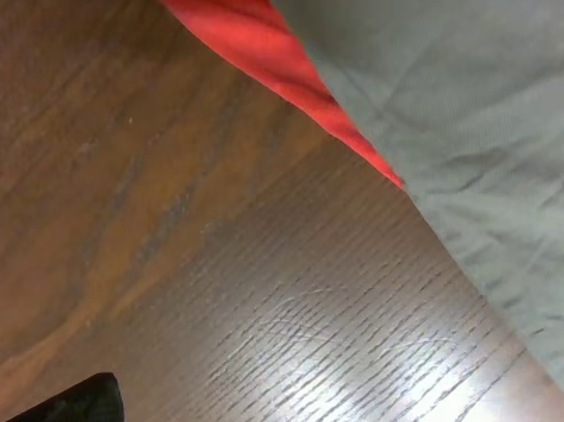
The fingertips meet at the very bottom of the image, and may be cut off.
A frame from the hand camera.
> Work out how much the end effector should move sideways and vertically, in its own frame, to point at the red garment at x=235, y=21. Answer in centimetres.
4.3 cm left, then 7.7 cm up.
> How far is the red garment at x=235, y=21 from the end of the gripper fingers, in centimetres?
About 15.8 cm.
